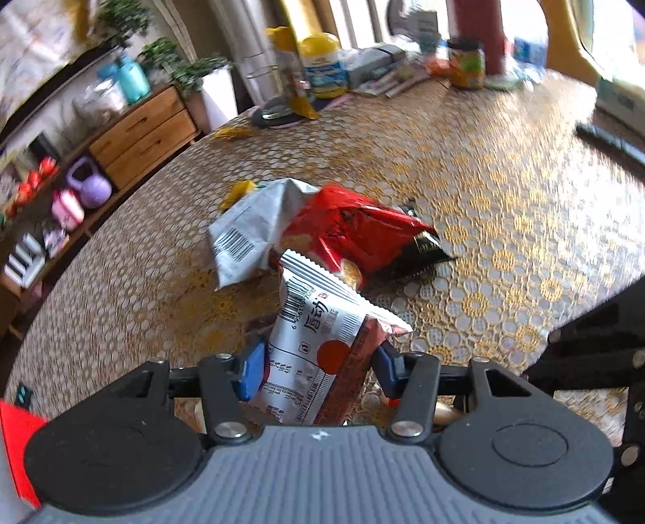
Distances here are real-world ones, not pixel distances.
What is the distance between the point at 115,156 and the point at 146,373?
4.881 ft

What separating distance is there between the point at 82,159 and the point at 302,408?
5.044ft

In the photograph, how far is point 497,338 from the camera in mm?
174

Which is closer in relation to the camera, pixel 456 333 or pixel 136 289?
pixel 456 333

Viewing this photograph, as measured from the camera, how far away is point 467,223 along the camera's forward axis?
23.4 centimetres

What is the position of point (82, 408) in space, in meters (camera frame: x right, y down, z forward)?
(-0.060, 0.035, 0.053)

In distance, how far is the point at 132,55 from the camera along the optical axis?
3.408 ft

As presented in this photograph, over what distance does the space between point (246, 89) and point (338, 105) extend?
1.45m

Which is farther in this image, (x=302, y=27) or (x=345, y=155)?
(x=302, y=27)

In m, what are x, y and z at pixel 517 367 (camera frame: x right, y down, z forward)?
(0.128, 0.064, 0.158)

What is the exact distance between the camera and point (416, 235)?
182mm

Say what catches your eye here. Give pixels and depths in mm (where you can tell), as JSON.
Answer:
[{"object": "silver bag", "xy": [250, 233], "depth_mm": 238}, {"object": "remote", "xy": [608, 141]}, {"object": "red chip bag", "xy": [355, 233], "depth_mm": 179}, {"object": "wooden sideboard", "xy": [141, 133], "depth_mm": 1150}, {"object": "yellow-lidded tub", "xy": [324, 67], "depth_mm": 386}]

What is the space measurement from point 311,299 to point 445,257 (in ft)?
0.38

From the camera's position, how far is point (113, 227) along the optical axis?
0.38 metres

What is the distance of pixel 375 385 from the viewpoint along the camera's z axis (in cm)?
17.9

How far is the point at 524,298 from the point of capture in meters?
0.18

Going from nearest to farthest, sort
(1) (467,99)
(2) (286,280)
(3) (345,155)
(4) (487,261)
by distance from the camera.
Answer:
(2) (286,280) → (4) (487,261) → (3) (345,155) → (1) (467,99)

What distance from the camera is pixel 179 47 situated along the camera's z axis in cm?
112.4
